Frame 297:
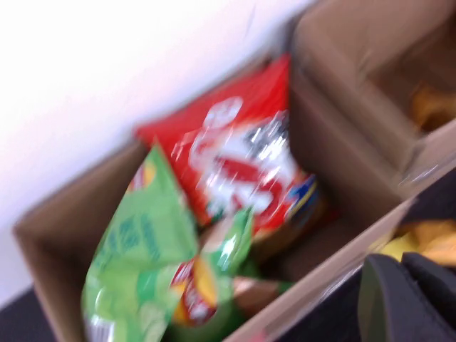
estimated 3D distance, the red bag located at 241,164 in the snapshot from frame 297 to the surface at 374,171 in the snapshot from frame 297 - 12.2 cm
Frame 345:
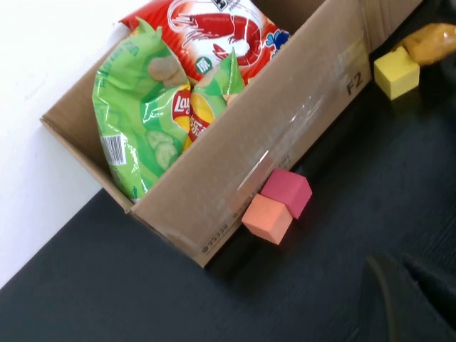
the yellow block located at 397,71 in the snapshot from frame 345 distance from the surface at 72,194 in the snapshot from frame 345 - 43.9 cm
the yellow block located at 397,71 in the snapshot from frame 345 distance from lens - 49.3 cm
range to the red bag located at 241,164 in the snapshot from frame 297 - 41.8 cm
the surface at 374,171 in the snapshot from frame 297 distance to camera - 39.3 cm
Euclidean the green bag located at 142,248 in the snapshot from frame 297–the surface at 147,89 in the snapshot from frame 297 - 15.9 cm
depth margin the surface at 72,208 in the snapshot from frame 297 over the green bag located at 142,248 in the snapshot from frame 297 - 11.2 cm
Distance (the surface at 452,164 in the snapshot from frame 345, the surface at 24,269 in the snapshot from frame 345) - 54.4 cm
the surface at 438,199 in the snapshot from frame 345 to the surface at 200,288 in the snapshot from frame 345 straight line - 26.1 cm
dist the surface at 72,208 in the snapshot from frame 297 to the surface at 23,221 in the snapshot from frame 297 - 4.5 cm
